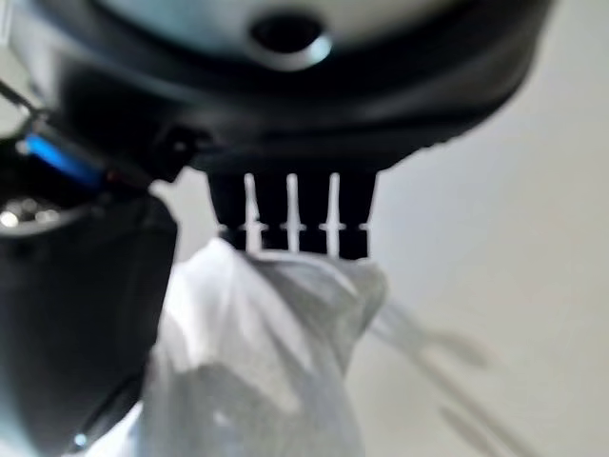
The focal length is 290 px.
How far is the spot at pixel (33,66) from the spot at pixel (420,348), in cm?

About 50.8 cm

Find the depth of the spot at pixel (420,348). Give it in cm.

About 45.3 cm

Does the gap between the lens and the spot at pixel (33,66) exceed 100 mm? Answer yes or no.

No

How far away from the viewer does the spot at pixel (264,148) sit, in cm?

About 6.9 cm

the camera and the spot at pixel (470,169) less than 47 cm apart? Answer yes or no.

Yes

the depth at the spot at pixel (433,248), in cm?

About 41.7 cm

